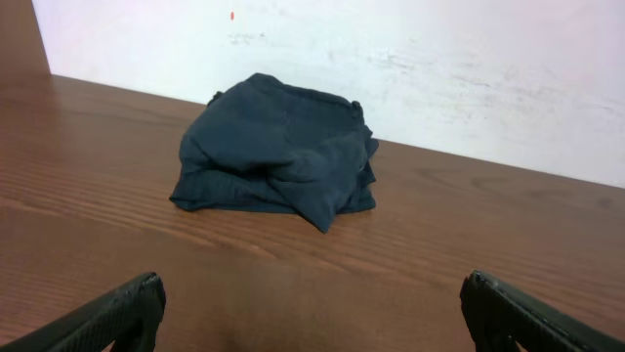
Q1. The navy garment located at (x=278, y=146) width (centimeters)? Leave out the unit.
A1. 22.2

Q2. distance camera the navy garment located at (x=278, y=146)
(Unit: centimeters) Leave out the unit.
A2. 36.1

